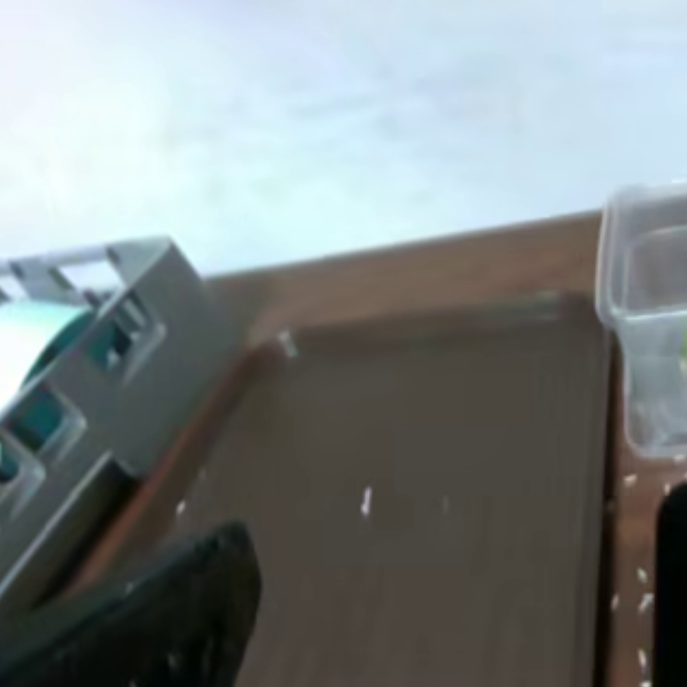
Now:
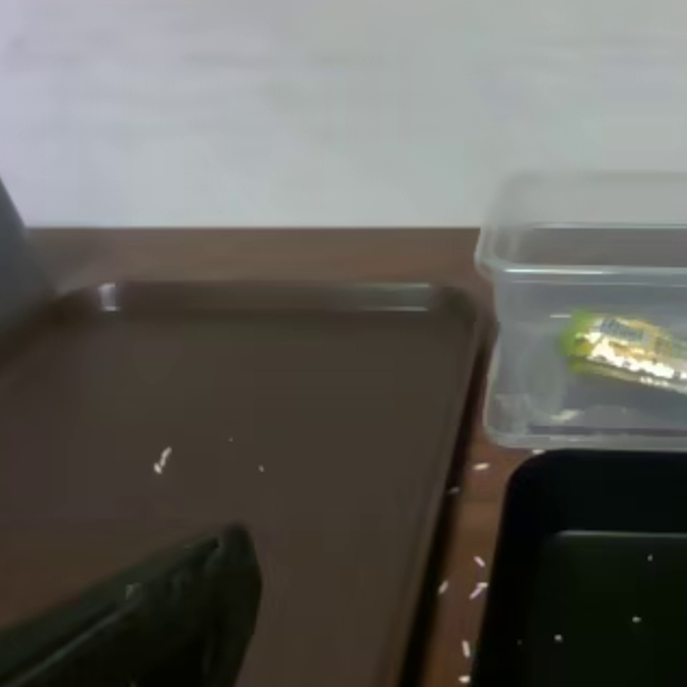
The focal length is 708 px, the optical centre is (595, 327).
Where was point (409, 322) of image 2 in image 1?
[544, 334]
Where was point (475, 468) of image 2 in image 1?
[625, 481]
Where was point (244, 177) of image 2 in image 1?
[373, 206]
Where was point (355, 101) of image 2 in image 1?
[457, 120]
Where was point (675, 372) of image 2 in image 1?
out of view
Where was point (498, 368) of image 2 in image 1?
[631, 378]
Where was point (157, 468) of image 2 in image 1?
[364, 509]
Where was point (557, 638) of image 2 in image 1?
out of view
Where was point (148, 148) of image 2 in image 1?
[289, 197]
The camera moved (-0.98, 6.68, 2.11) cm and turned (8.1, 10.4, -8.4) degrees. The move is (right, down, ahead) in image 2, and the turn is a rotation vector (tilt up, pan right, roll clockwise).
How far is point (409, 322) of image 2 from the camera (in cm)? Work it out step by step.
Match in image 1: (544, 334)
Lens distortion: small
Corrected for the turn = (544, 334) rotated by (-8.1, -10.4, 8.4) degrees = (403, 419)
Shift in y = 419 - 322 = 97 px
Pixels from centre = 419 - 327 = 92 px
Depth = (focal length · move down - pixels from centre · move ahead) / shift = (708 · 6.68 - 92 · 2.11) / 97 = (4729.44 - 194.12) / 97 = 4535.32 / 97 = 46.8 cm
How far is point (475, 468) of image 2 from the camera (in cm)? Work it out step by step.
Match in image 1: (625, 481)
Lens distortion: small
Corrected for the turn = (625, 481) rotated by (-8.1, -10.4, 8.4) degrees = (463, 586)
Shift in y = 586 - 468 = 118 px
Pixels from centre = 586 - 327 = 259 px
Depth = (focal length · move down - pixels from centre · move ahead) / shift = (708 · 6.68 - 259 · 2.11) / 118 = (4729.44 - 546.49) / 118 = 4182.95 / 118 = 35.4 cm
